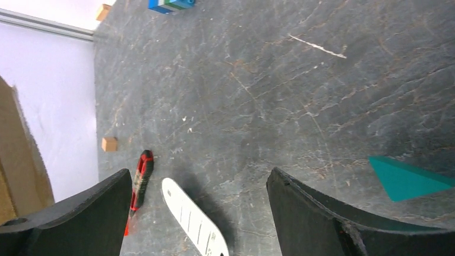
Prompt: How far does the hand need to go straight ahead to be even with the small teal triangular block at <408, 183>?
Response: 0.6 cm

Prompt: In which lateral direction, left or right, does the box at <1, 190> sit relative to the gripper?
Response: left

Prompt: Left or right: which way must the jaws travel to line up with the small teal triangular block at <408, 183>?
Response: right

